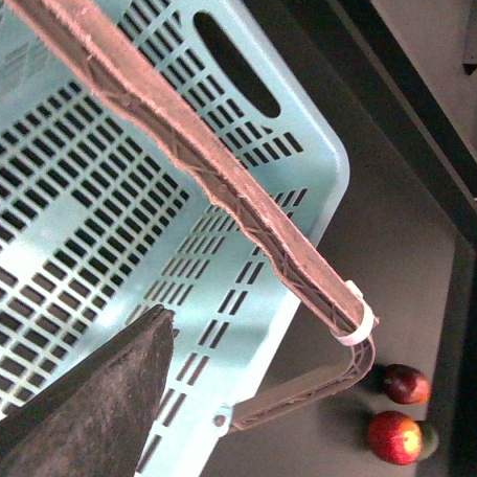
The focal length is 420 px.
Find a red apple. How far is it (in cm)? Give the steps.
Pixel: (393, 434)
Edges: (368, 428), (422, 446)
Apparent size = √((422 − 368)² + (446 − 428)²) = 57 px
Real size ≈ 8.8 cm
Depth = focal length × real size ÷ apparent size = 420 × 8.8 ÷ 57 = 64.8 cm
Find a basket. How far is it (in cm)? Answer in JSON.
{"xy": [91, 231], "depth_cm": 40.3}
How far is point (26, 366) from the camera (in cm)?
35.4
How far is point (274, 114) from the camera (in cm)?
38.7
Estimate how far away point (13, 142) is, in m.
0.367
